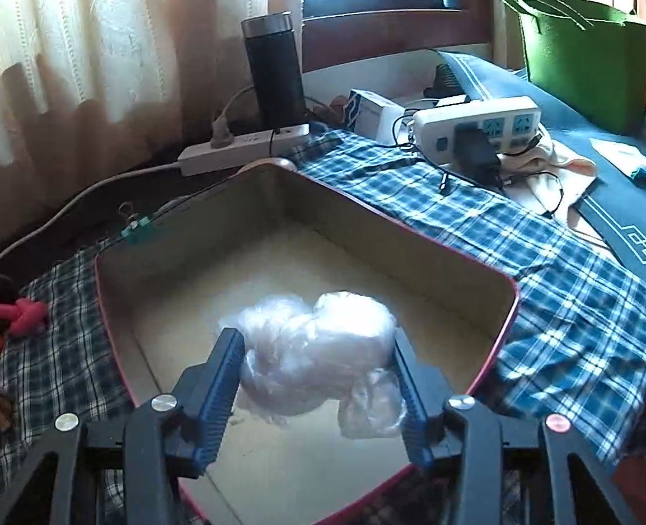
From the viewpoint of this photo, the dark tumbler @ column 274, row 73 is 41.1cm away.
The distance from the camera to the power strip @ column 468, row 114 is 38.2cm.
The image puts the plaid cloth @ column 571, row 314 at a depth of 19.4cm.
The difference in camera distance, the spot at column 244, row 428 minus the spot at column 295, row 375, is 7.4cm.
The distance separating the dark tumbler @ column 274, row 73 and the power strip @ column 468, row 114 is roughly 26.2cm.
